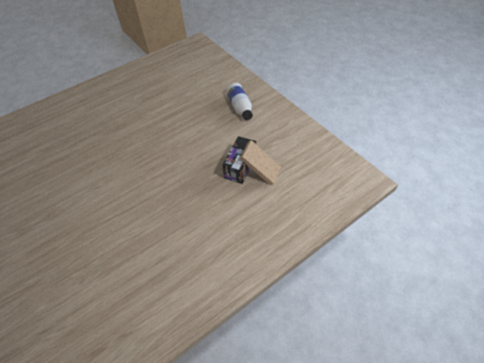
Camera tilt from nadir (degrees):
37
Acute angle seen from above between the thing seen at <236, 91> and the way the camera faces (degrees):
16
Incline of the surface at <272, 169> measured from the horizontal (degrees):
41
